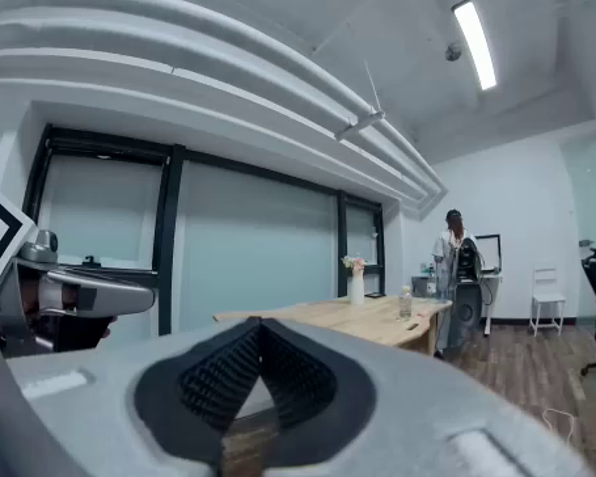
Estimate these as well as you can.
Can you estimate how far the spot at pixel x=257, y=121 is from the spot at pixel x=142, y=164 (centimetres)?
Approximately 89.4 centimetres
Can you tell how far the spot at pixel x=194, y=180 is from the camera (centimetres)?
Approximately 130.6 centimetres
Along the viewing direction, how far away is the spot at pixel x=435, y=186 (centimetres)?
Approximately 307.4 centimetres
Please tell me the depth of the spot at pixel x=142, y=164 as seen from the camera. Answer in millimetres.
Approximately 1044 millimetres
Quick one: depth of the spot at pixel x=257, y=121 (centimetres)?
Approximately 126.6 centimetres
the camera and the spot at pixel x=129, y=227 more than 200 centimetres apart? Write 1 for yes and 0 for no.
0
